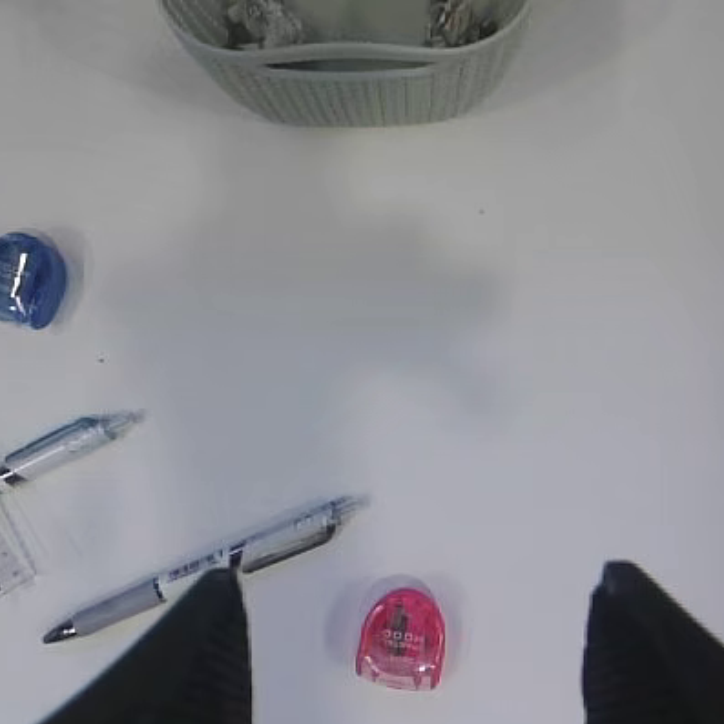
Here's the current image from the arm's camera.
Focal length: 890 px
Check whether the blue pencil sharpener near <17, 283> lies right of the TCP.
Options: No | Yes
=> No
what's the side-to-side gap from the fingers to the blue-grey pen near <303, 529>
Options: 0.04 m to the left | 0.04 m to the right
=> 0.04 m to the left
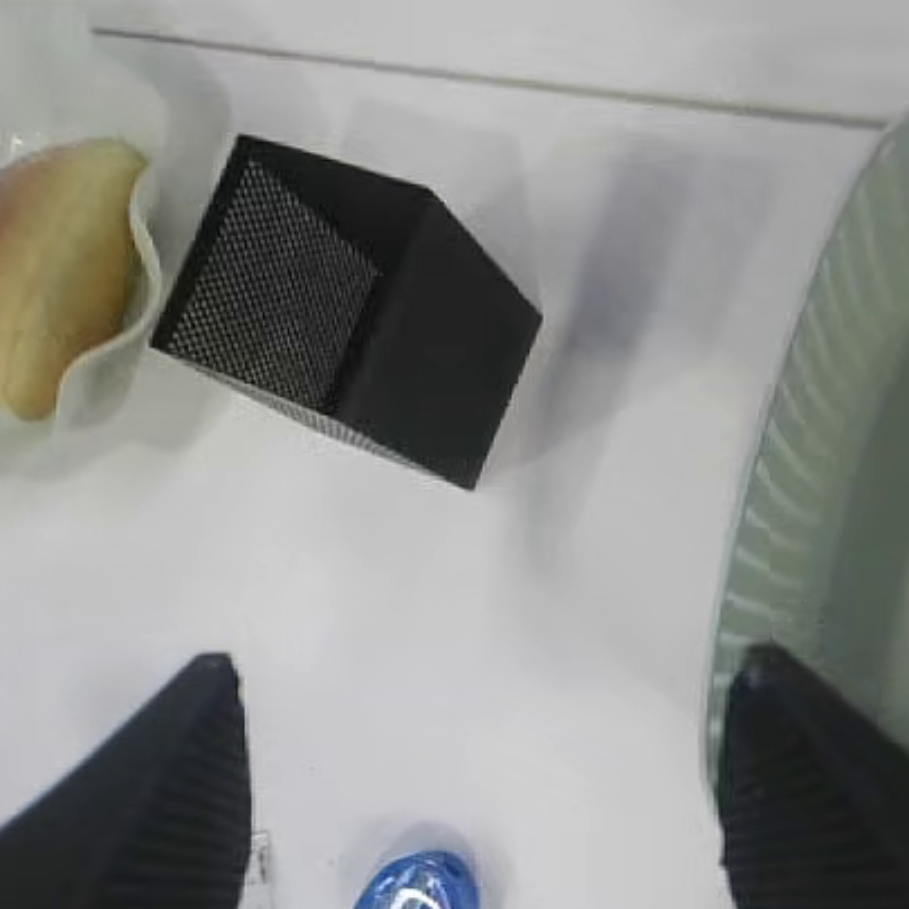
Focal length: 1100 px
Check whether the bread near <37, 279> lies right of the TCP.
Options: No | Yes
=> No
